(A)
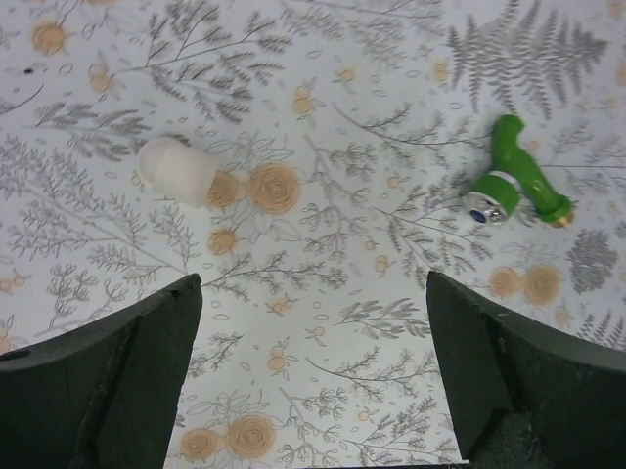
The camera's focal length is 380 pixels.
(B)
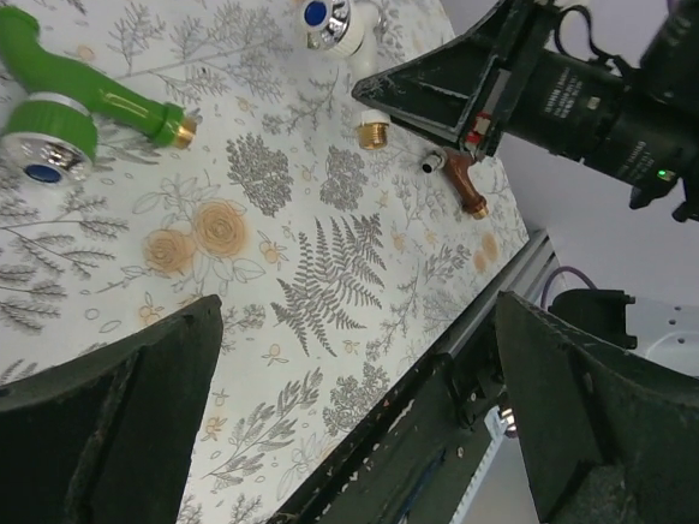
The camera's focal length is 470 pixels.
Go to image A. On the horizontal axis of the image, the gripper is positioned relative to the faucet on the left.
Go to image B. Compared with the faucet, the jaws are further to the right in the image.
